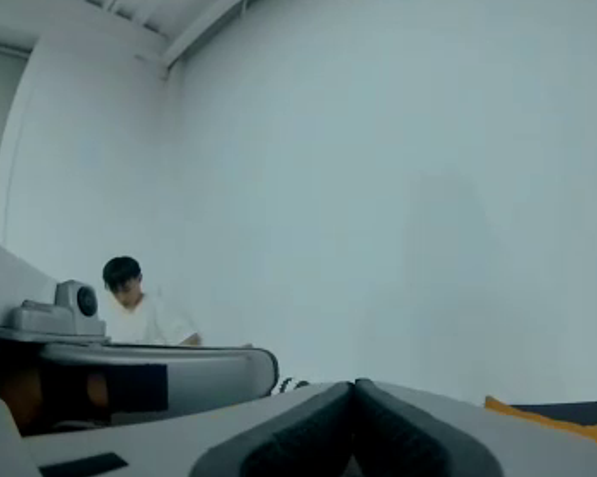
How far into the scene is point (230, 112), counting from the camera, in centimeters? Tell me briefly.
In this image, the depth of point (230, 112) is roughly 144.8 cm.

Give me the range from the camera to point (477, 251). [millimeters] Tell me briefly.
Looking through the camera, point (477, 251) is about 634 mm away.

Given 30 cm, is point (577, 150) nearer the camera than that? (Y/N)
N

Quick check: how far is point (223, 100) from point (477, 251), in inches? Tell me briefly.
The actual distance between point (223, 100) and point (477, 251) is close to 62.4 in.

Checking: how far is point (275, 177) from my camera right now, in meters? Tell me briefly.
From where the picture was taken, point (275, 177) is about 1.164 m away.

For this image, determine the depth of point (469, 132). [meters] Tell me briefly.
Along the camera's viewing axis, point (469, 132) is 0.669 m out.

